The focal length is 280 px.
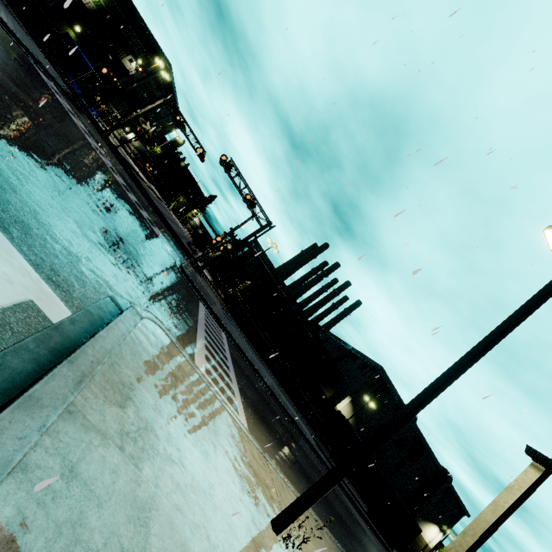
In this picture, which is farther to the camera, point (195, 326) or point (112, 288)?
point (195, 326)

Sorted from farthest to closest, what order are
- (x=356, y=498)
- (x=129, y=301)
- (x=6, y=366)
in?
(x=356, y=498) → (x=129, y=301) → (x=6, y=366)

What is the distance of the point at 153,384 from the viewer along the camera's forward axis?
4309mm

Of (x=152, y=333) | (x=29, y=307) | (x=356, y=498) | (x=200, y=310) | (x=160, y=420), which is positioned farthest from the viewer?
(x=356, y=498)

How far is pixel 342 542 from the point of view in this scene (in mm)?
10805

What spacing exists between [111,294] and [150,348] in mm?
1612

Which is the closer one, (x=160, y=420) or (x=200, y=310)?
(x=160, y=420)

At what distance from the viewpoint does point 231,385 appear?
34.3ft

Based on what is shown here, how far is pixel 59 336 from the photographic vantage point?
3350 millimetres

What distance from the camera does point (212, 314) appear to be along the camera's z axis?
716 inches

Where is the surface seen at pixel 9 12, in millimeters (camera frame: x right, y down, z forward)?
(-20923, -20720, 21703)

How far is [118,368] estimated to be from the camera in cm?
368

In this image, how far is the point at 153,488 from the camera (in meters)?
2.86

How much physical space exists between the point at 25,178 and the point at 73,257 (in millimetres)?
1948

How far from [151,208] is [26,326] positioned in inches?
1045

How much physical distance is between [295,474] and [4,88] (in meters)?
16.0

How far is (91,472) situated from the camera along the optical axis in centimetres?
233

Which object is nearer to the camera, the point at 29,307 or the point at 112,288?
the point at 29,307

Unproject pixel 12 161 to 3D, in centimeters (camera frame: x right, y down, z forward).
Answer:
(-517, -224, 541)

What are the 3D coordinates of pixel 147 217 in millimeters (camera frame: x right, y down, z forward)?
(-9383, -4265, 20219)

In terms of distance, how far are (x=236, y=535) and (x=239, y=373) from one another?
10.1 m

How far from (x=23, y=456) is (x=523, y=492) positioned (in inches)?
354

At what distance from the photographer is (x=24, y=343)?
110 inches
